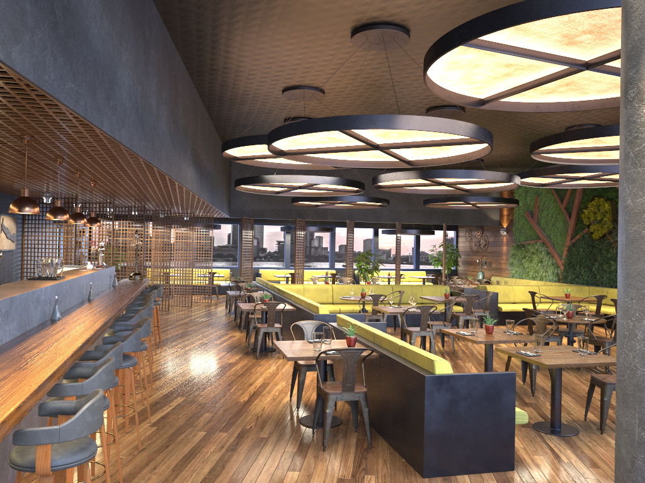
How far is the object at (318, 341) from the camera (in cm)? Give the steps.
Edges: (318, 332), (316, 351)
Actual size ≈ 19.3 cm
Apparent size = √((318 - 316)² + (351 - 332)²) = 19 px
Focal length ≈ 560 px
Distance from the camera = focal length × actual size / apparent size = 560 × 19.3 / 19 = 568.8 cm
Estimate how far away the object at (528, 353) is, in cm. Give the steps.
Edges: (516, 351), (540, 356)
Actual size ≈ 24.3 cm
Apparent size = √((540 - 516)² + (356 - 351)²) = 25 px
Distance from the camera = focal length × actual size / apparent size = 560 × 24.3 / 25 = 544.3 cm
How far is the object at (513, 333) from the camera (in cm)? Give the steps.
Edges: (505, 333), (522, 333)
Actual size ≈ 21.9 cm
Apparent size = 522 - 505 = 17 px
Distance from the camera = focal length × actual size / apparent size = 560 × 21.9 / 17 = 721.4 cm
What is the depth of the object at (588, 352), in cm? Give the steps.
Edges: (572, 350), (597, 353)
Actual size ≈ 25.7 cm
Apparent size = √((597 - 572)² + (353 - 350)²) = 25 px
Distance from the camera = focal length × actual size / apparent size = 560 × 25.7 / 25 = 575.7 cm
